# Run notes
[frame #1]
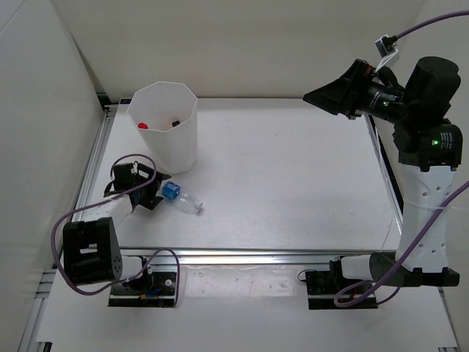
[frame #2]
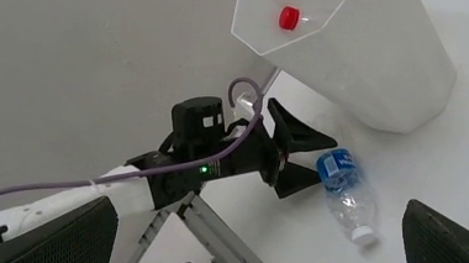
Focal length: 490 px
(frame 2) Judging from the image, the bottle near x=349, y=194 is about 6.0 in long.
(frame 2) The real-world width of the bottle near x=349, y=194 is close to 2.9 in.
